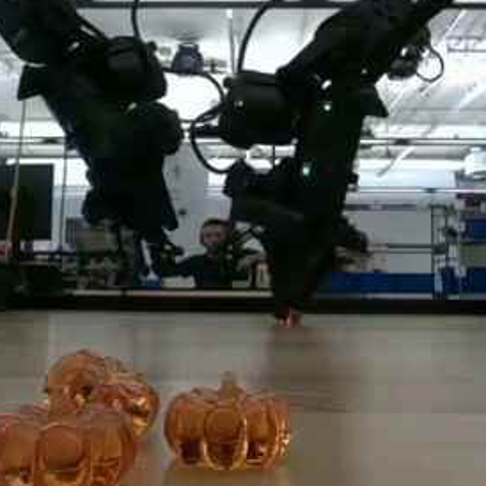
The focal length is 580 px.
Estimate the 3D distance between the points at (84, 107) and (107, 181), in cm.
7.7
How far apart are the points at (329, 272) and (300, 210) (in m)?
0.100
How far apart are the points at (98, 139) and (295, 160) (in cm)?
19.4
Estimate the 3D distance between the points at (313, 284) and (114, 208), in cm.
21.7
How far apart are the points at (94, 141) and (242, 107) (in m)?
0.147
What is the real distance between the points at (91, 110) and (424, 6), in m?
0.325
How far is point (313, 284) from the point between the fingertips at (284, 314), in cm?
3.9
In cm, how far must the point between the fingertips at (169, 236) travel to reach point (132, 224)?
4.4
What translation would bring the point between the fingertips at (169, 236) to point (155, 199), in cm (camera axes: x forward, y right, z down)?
-2.6, -1.0, -3.6
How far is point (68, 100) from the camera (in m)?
0.571
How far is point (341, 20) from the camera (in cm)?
51.1
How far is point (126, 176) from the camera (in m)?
0.538
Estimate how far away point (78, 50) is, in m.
0.608
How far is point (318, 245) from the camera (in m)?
0.555
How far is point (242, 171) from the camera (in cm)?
53.7
